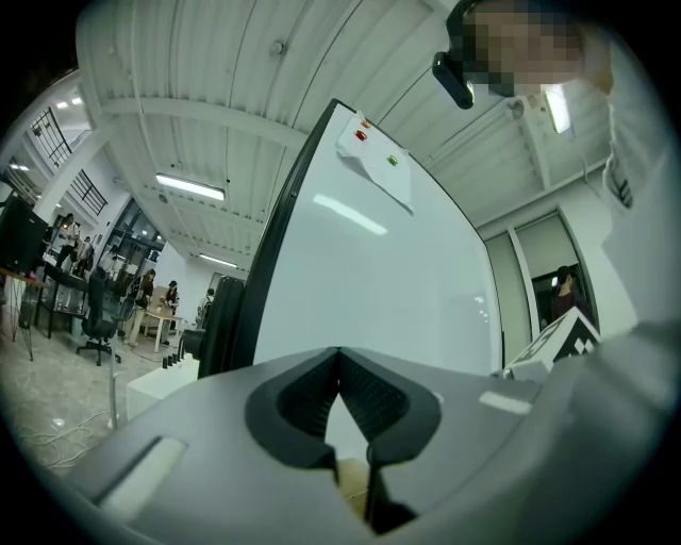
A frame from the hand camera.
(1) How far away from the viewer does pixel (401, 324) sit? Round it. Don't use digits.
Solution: Eight inches.
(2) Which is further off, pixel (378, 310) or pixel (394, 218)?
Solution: Pixel (394, 218).
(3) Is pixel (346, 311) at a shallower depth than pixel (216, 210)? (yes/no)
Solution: Yes.
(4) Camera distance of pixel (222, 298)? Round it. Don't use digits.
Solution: Four inches.
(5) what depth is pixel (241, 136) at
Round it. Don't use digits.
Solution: Forty-six inches.
